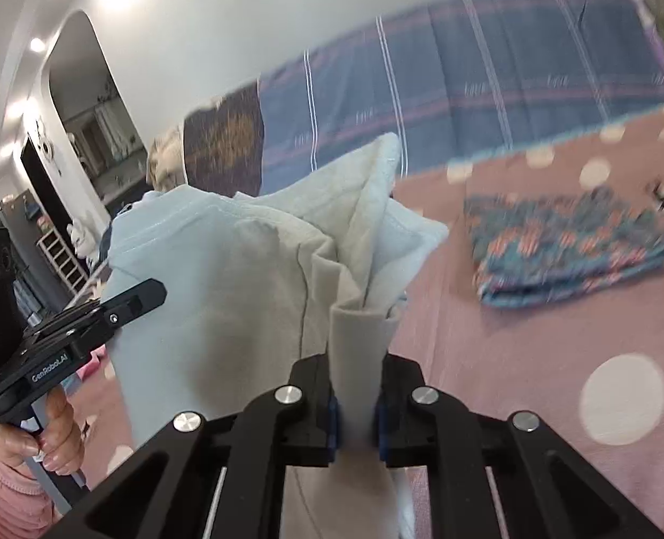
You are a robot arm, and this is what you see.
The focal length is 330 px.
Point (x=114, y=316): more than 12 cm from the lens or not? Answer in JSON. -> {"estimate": true}
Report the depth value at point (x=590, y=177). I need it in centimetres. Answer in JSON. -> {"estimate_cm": 44.1}
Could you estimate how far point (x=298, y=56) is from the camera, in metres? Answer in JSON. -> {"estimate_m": 1.064}
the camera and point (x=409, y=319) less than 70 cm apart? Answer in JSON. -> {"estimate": true}
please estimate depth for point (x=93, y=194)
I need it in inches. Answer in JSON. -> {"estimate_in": 99.5}
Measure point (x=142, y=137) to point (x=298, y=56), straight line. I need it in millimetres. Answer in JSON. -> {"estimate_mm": 1278}
